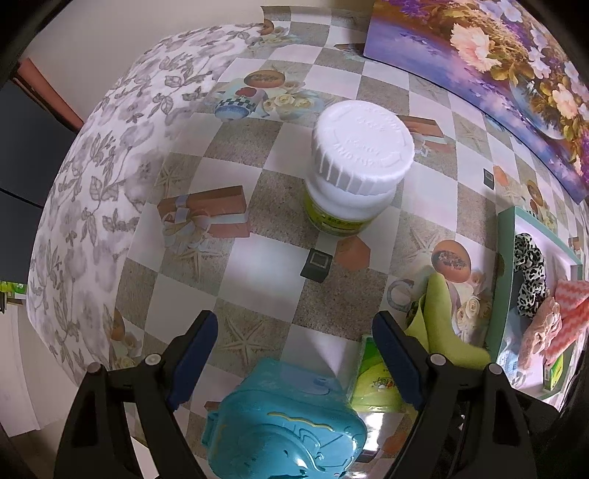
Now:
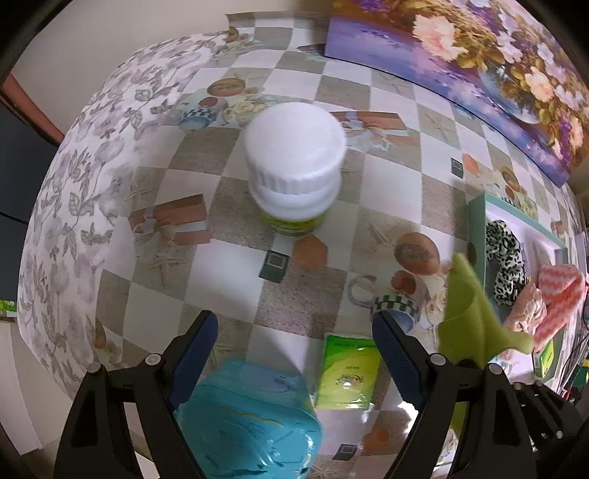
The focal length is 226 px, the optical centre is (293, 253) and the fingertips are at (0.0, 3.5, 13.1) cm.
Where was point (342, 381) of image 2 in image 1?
[377, 384]
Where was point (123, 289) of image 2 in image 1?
[148, 280]
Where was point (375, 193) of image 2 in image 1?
[416, 198]
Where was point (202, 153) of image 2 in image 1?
[241, 144]
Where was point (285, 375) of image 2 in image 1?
[323, 376]
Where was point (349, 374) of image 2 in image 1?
[385, 377]
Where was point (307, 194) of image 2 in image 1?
[374, 196]
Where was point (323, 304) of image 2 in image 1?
[363, 306]
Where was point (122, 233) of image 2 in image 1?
[149, 221]
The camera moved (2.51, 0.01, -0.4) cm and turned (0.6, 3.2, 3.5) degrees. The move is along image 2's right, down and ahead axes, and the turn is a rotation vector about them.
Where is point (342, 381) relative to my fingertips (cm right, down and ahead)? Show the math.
In image 1: (377, 384)
Lens distortion: too large to triangulate
Depth ≈ 15.0 cm
Right of the camera ≈ 3.7 cm
Down from the camera ≈ 9.8 cm
Offset = (right, down, depth) - fingertips = (3.7, 9.8, 15.0) - (0.0, 3.5, 13.1) = (3.7, 6.3, 1.9) cm
Is that point where the fingertips would close? no
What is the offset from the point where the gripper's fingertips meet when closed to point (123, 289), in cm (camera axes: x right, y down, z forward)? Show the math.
In image 1: (148, 280)
Lens distortion: too large to triangulate
Depth ≈ 18.2 cm
Right of the camera ≈ -17.5 cm
Down from the camera ≈ 3.8 cm
Offset = (right, down, depth) - fingertips = (-17.5, 3.8, 18.2) - (0.0, 3.5, 13.1) = (-17.5, 0.3, 5.1) cm
Is that point where the fingertips would close? no
